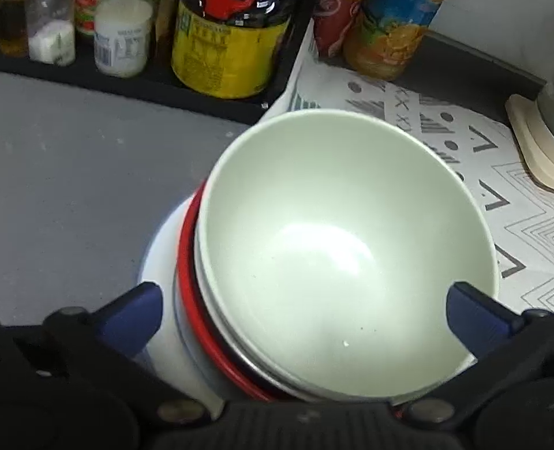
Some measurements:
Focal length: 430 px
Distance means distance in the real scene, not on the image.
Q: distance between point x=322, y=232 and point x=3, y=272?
Approximately 23.0 cm
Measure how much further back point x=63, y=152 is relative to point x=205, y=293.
Approximately 15.8 cm
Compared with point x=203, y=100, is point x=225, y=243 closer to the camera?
Yes
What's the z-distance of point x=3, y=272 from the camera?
Approximately 26.6 cm
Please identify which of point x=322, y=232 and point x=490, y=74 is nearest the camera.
Point x=322, y=232
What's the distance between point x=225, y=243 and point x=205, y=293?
Approximately 5.4 cm
